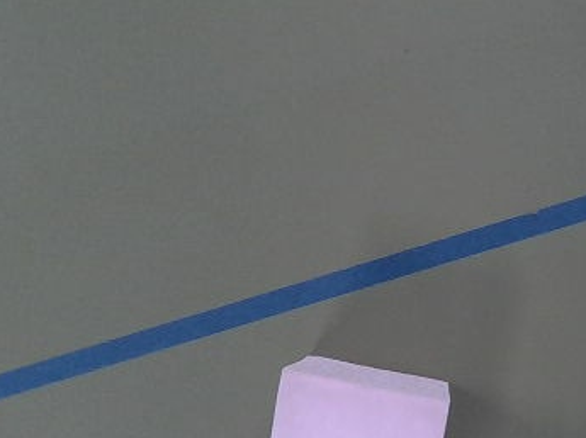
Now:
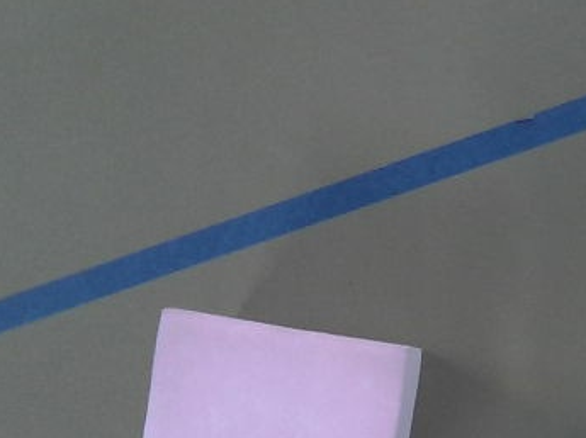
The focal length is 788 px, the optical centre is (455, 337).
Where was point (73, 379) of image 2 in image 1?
[189, 394]
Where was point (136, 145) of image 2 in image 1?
[238, 221]
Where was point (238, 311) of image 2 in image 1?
[313, 349]
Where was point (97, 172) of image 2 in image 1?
[208, 241]
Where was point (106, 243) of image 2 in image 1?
[214, 295]
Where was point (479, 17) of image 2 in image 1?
[501, 135]
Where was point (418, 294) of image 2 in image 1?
[447, 341]
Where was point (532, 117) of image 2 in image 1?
[536, 213]
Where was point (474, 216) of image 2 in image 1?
[490, 285]
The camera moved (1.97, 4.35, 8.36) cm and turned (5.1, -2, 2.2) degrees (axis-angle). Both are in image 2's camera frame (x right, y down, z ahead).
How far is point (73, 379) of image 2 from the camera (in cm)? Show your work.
In image 1: (189, 394)
Lens distortion: small
Without the rotation = (189, 394) rotated by (-5.1, 2, -2.2) degrees = (220, 474)
Disparity in x = 220 - 73 = 147 px
Pixels from centre = 220 - 455 = -235 px
Depth = (focal length * move right - pixels from centre * move ahead) / disparity = (788 * 1.97 - (-235) * 8.36) / 147 = (1552.36 - (-1964.6)) / 147 = 3516.96 / 147 = 23.9 cm
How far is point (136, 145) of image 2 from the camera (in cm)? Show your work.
In image 1: (238, 221)
Lens distortion: small
Without the rotation = (238, 221) rotated by (-5.1, 2, -2.2) degrees = (266, 300)
Disparity in y = 300 - 145 = 155 px
Pixels from centre = 300 - 337 = -37 px
Depth = (focal length * move down - pixels from centre * move ahead) / disparity = (788 * 4.35 - (-37) * 8.36) / 155 = (3427.8 - (-309.32)) / 155 = 3737.12 / 155 = 24.1 cm
